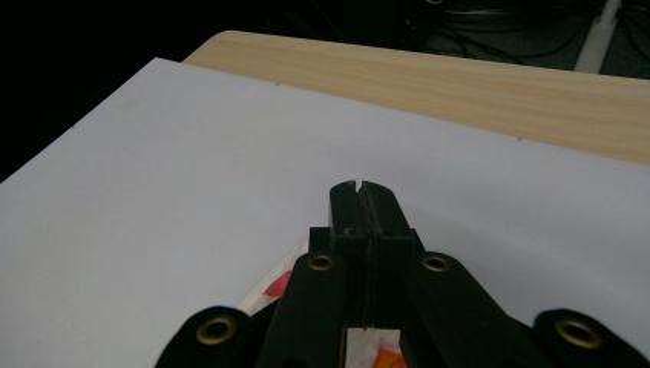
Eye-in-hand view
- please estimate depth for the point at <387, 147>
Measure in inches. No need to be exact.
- 9 in.
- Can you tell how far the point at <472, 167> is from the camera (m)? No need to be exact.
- 0.20 m.
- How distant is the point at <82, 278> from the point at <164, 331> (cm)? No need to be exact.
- 9 cm.
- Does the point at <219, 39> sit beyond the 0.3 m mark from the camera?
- Yes.
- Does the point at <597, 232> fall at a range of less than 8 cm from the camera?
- No.
